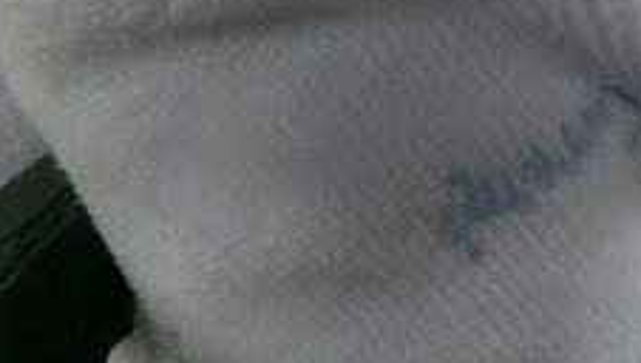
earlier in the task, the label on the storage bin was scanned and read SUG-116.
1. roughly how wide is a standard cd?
a standard cd is about 12 centimetres across.
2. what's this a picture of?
it's a blurry close-up of a light, ribbed piece of fabric with a dark blue marking on it, next to something dark.
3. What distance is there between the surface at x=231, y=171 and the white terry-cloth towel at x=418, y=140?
2.0 cm
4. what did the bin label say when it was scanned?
the bin label read SUG-116.
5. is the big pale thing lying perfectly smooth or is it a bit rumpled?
it's a bit rumpled, with a soft fold along the top.
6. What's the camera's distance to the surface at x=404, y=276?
6.8 cm
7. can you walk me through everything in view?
a pale grey-white ribbed cloth fills most of the view, with some blurry dark blue lettering or stitching on the right. a very dark object with a straight edge shows at the lower left. the whole thing is close up and out of focus.
